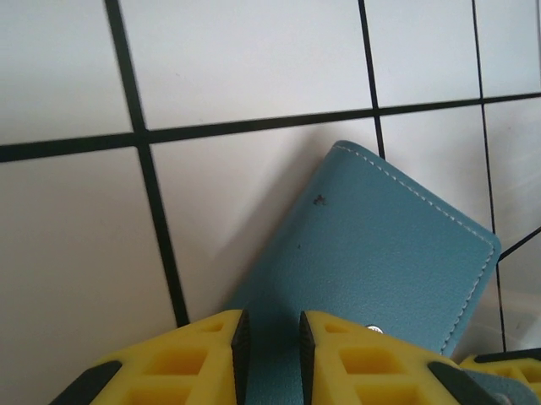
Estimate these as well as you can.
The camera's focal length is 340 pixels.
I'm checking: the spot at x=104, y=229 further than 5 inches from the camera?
nope

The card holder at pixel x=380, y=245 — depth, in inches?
It's about 4.2 inches away.

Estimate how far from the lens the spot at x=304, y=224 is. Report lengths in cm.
10.6 centimetres.

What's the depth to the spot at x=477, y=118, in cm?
Roughly 19.6 centimetres.

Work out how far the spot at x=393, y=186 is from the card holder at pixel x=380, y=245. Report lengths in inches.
The distance is about 0.8 inches.

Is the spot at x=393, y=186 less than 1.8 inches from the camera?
nope

